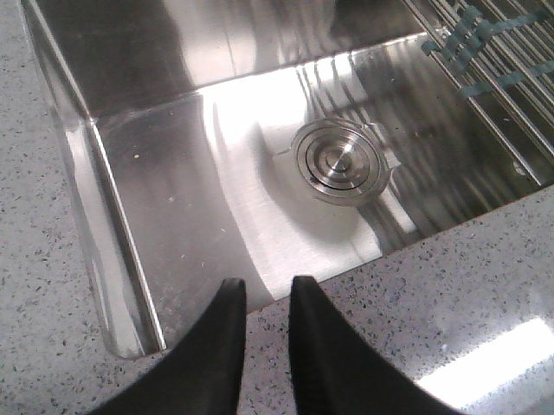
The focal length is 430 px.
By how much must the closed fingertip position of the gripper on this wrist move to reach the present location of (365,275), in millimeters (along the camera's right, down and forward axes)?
(60, 22, 141)

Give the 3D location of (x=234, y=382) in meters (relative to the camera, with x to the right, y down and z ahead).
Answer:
(-0.005, 0.030, 0.068)

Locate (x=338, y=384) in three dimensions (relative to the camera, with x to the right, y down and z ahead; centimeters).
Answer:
(1.1, 3.0, 6.6)

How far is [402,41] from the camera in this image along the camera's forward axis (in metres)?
0.615

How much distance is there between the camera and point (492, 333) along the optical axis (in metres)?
0.252

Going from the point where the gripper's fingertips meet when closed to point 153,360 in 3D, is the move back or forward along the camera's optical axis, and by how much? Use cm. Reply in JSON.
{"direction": "forward", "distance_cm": 10.9}

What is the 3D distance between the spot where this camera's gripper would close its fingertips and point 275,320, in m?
0.136

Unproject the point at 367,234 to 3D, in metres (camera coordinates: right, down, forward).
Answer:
(0.119, 0.052, 0.505)

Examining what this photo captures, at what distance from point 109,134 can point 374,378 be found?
504 mm

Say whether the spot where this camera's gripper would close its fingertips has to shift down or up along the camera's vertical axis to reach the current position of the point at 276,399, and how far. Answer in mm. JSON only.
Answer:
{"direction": "down", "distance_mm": 82}

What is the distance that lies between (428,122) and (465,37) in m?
0.155

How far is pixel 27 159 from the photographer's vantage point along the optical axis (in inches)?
10.98

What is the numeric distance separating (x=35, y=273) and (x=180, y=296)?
21.2 cm

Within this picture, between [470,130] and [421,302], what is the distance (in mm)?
378

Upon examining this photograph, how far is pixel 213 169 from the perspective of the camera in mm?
518

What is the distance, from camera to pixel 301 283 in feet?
0.352

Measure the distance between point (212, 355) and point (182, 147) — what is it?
0.469m

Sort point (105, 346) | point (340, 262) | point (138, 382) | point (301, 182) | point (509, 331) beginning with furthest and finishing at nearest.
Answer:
1. point (301, 182)
2. point (340, 262)
3. point (509, 331)
4. point (105, 346)
5. point (138, 382)

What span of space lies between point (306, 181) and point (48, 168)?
32.2cm

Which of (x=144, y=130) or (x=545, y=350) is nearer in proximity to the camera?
(x=545, y=350)

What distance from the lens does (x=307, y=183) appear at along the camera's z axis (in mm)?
533

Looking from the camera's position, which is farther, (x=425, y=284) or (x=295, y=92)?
(x=295, y=92)

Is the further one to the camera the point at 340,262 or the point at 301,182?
the point at 301,182

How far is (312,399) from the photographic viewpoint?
0.083 meters

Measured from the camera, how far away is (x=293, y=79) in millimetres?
592

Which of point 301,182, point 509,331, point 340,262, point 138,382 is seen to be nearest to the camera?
point 138,382

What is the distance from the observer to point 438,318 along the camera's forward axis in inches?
9.93
